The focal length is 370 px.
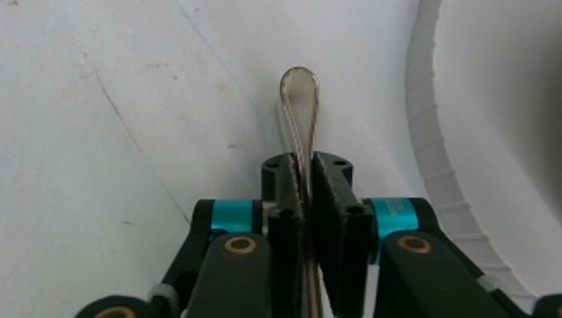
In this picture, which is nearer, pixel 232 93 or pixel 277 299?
pixel 277 299

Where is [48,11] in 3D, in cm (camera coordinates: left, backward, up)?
(6.9, -10.9, 4.4)

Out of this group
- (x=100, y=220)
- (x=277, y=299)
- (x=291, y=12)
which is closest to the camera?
(x=277, y=299)

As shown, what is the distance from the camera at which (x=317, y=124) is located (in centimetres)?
11.5

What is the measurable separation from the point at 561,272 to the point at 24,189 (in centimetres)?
15.0

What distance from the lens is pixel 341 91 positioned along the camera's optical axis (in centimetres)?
12.0

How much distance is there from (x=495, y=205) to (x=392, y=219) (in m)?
0.05

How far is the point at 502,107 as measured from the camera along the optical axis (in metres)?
0.11

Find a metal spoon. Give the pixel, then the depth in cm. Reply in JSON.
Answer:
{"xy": [301, 102], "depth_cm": 11.5}

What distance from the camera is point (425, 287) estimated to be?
58 millimetres

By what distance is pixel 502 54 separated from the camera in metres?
0.12

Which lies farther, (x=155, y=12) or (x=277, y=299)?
(x=155, y=12)

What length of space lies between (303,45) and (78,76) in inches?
2.71

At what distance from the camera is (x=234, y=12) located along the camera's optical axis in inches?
4.72

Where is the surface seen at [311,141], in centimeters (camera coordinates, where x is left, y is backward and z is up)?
(-0.9, -10.8, 0.5)

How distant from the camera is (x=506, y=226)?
107 mm

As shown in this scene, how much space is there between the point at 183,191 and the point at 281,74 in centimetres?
4.7

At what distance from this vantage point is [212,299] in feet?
0.18
